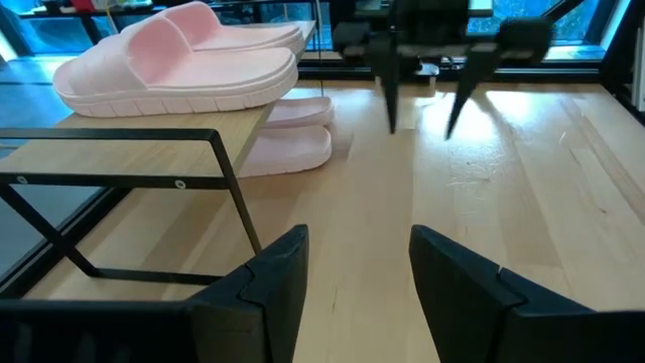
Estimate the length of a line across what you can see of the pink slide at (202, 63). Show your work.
Physical size ≈ 21.4 cm
Edge pixels: (57, 71), (294, 58)
Size in pixels = √((294 − 57)² + (71 − 58)²) = 237 px
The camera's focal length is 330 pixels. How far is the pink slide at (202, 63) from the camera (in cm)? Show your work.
Depth = focal length × physical size / size in pixels = 330 × 21.4 / 237 = 29.8 cm
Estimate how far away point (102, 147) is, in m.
0.243
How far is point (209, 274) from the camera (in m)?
0.335
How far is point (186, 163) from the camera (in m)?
0.217
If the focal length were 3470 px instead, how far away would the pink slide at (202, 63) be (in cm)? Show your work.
Depth = focal length × physical size / size in pixels = 3470 × 21.4 / 237 = 313.3 cm
